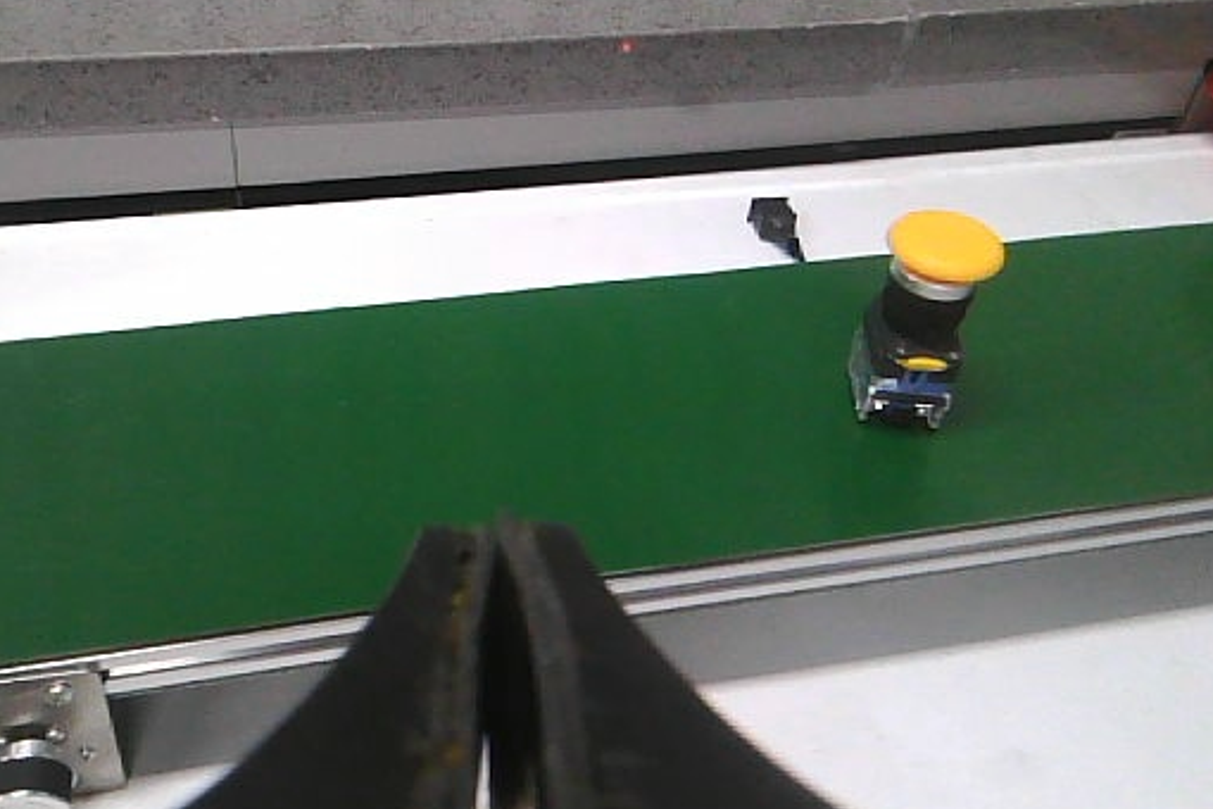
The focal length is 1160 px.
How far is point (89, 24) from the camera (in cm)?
59.4
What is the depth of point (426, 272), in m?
0.61
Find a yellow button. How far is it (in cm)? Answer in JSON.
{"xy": [943, 246], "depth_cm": 39.8}
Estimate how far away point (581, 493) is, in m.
0.40
